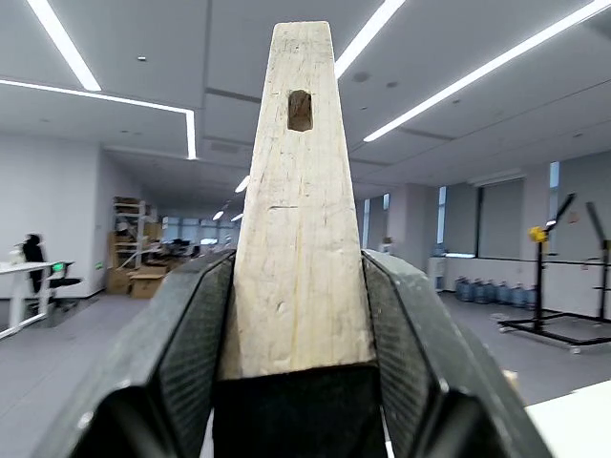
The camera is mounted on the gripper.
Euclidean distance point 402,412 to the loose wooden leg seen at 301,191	7.2cm
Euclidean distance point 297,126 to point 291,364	9.4cm
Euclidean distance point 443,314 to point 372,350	2.3cm
